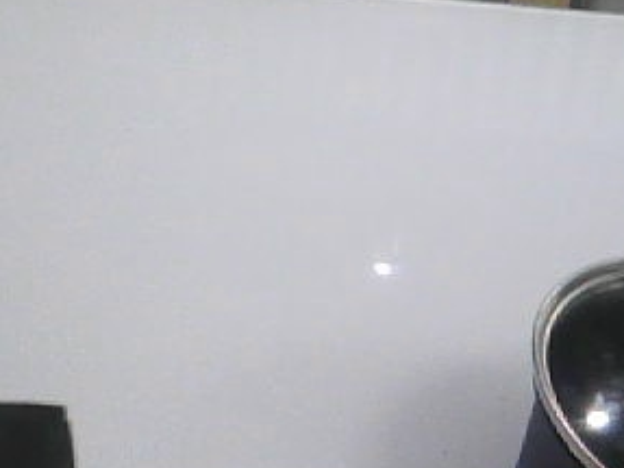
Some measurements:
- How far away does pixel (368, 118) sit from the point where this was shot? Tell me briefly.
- Depth: 70.3 cm.
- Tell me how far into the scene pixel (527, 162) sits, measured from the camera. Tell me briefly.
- Maybe 67.3 cm.
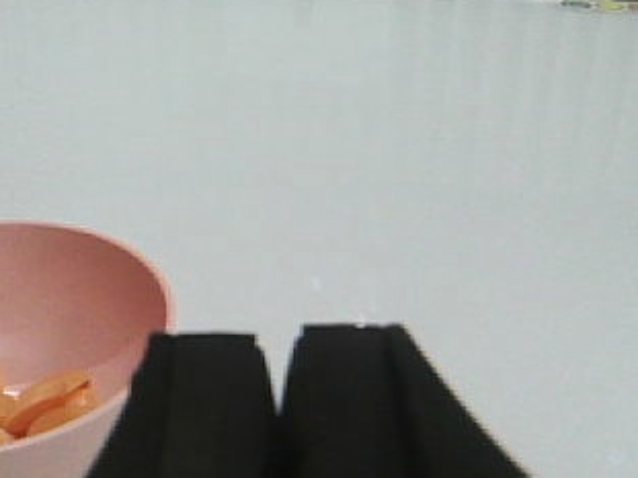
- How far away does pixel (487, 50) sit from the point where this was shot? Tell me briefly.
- Depth: 76.2 cm.
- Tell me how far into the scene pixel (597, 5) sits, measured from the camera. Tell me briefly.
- Maybe 87.1 cm.
